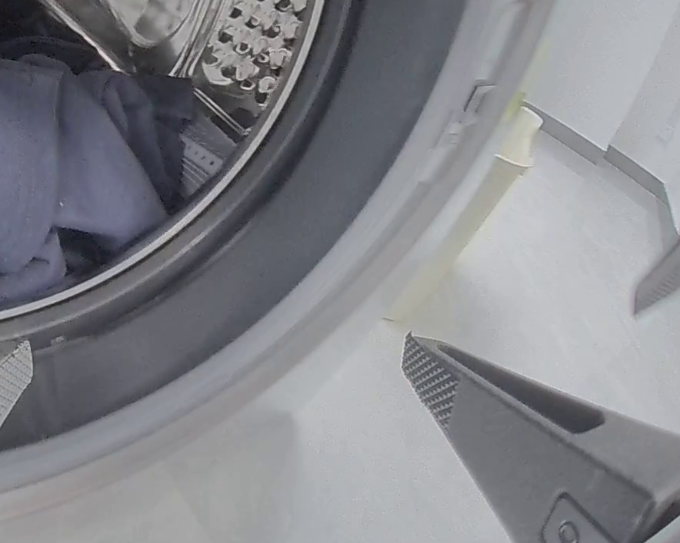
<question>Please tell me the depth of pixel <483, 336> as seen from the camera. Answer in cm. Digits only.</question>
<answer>82.5</answer>
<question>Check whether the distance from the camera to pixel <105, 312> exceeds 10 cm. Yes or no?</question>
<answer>yes</answer>
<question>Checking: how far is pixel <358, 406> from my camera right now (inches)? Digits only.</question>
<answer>24.2</answer>
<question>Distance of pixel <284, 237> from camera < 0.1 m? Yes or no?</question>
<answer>no</answer>
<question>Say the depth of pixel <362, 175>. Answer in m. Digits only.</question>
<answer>0.173</answer>
